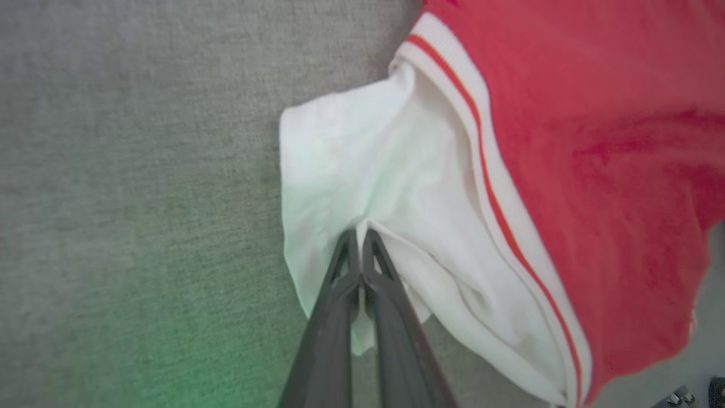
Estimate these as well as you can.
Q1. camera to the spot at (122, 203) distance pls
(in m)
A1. 0.084 metres

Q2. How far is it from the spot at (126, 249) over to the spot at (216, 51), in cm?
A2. 6.9 centimetres

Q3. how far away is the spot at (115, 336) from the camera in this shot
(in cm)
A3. 8.2 centimetres

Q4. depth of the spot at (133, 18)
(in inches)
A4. 3.2 inches

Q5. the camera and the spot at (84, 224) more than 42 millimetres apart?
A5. yes

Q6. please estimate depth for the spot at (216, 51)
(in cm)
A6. 9.0 centimetres

